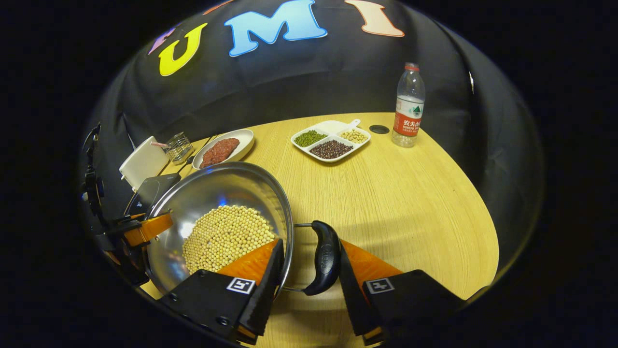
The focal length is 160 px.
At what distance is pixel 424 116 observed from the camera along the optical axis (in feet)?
1.459

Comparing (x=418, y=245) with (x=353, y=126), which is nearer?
(x=418, y=245)

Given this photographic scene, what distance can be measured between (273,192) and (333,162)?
0.571 feet

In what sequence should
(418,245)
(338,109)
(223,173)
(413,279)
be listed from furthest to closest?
1. (338,109)
2. (223,173)
3. (418,245)
4. (413,279)

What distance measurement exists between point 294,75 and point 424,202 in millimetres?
545

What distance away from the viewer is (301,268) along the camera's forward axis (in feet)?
0.520

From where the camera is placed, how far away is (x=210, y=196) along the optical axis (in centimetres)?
22.7

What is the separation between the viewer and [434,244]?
13.9cm

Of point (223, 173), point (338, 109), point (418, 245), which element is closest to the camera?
point (418, 245)

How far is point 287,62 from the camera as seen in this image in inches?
15.04

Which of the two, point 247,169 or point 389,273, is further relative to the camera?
point 247,169

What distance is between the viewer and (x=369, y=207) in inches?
8.36

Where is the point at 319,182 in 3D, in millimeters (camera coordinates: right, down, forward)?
(16, 10, 271)

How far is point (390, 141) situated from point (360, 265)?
1.087 ft

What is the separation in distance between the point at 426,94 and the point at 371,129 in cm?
33.5

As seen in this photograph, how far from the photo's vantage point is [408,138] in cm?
28.2

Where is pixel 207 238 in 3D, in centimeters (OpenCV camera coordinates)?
(-16.0, 10.7, 18.6)

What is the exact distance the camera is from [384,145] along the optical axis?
1.059 feet

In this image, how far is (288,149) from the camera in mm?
380

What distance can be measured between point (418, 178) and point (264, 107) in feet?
1.819

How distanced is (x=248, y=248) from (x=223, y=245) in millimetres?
43

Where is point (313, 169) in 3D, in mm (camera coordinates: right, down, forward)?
(6, -17, 300)

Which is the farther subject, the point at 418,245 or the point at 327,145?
the point at 327,145
